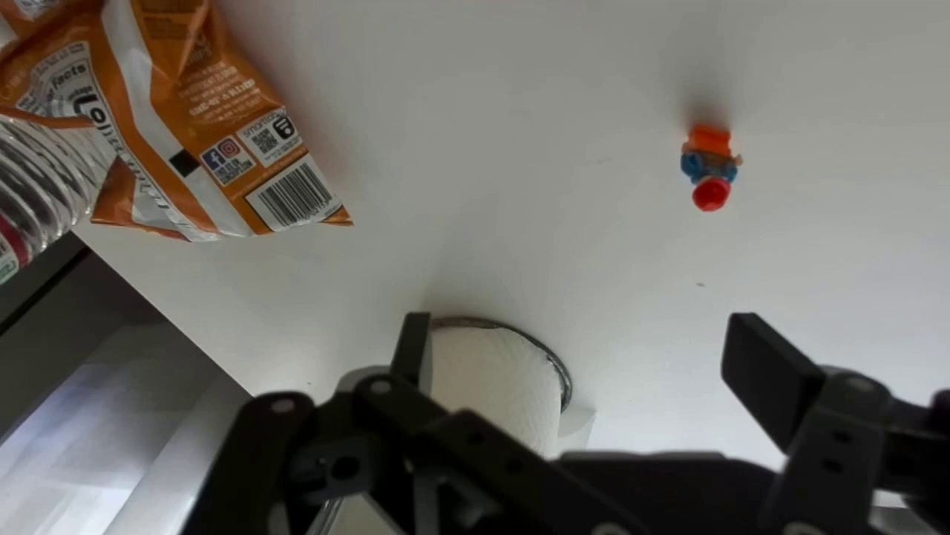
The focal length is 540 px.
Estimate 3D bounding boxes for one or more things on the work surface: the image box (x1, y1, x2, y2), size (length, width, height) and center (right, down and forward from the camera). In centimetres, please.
- small toy figure: [681, 125, 742, 212]; [2.2, 1.1, 4.2]; [9.8, -4.2, 22.6] cm

